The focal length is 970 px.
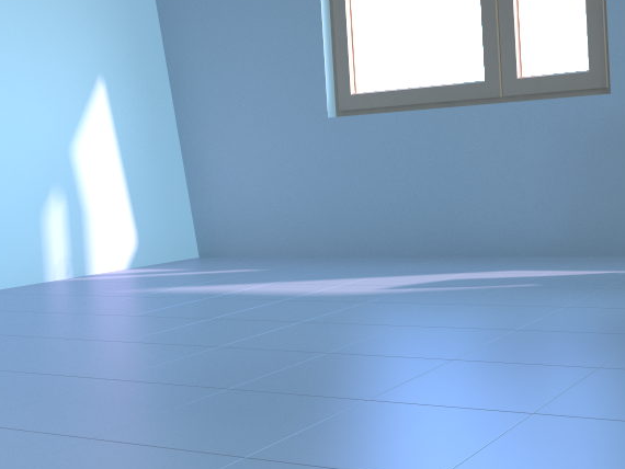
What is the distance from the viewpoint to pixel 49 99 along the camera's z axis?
4.82 meters

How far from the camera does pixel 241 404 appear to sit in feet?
6.58

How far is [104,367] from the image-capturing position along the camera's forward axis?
2.51 metres

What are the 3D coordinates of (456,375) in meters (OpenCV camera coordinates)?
(0.31, 0.31, 2.11)

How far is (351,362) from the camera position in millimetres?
2341

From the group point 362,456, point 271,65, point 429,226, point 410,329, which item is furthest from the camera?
point 271,65

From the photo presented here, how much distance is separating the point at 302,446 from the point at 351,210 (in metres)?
3.28

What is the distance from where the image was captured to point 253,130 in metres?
5.22

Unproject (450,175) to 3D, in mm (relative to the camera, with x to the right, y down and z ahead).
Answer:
(654, -279, 4586)

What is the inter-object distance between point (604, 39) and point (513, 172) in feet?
2.36

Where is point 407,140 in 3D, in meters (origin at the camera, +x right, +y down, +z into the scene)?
(0.46, -0.46, 4.70)

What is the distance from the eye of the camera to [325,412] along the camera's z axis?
1.89 m

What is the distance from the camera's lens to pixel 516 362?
2.20 meters

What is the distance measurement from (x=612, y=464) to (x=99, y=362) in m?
1.52

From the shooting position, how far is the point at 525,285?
345 cm

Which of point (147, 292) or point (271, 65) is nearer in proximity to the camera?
point (147, 292)

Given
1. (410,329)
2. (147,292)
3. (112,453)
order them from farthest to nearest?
1. (147,292)
2. (410,329)
3. (112,453)

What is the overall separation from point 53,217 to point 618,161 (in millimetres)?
2636

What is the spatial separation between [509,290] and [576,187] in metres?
1.09

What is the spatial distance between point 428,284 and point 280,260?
1.48 metres

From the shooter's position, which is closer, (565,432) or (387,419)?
(565,432)

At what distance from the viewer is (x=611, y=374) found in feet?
6.59
